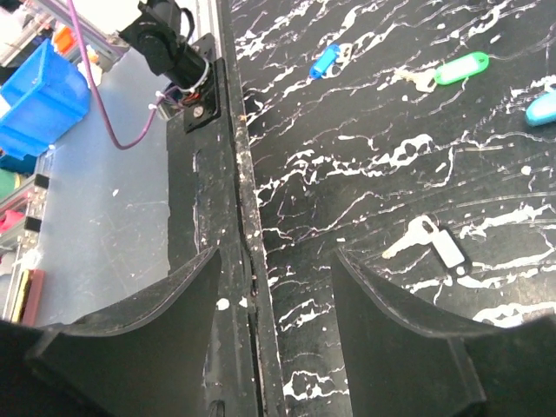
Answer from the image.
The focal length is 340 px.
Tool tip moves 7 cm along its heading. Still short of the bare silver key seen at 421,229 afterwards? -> Yep.
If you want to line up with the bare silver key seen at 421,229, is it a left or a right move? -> Right.
